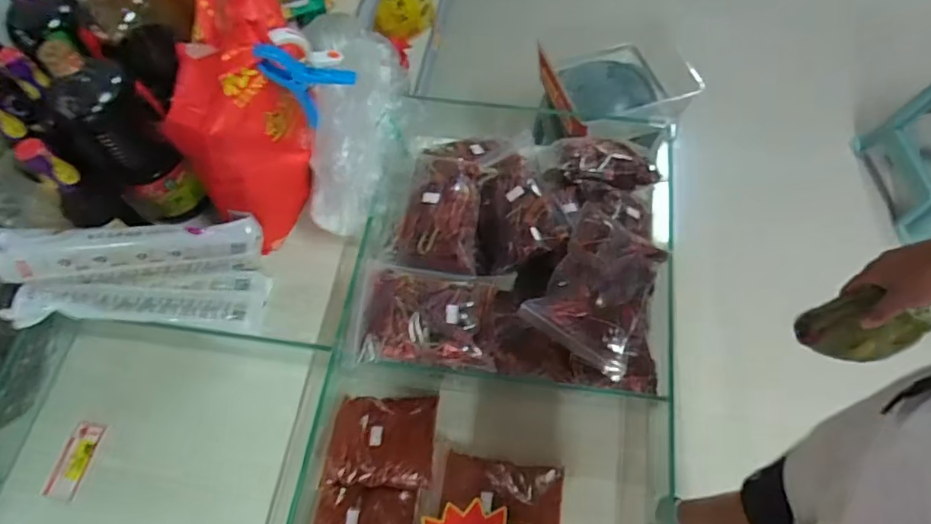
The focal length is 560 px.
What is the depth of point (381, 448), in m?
0.660
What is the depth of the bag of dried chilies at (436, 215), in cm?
72.7
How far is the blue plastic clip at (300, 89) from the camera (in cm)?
67.6
